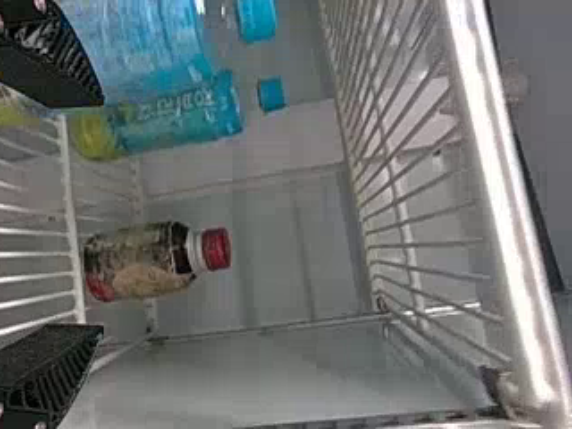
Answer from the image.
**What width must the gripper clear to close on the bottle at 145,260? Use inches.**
Somewhere near 2.5 inches.

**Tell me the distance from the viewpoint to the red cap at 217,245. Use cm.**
I'd estimate 33.8 centimeters.

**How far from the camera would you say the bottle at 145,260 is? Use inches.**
The depth is 13.1 inches.

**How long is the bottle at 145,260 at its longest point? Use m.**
Estimated 0.130 meters.

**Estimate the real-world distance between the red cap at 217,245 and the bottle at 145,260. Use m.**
About 0.063 meters apart.

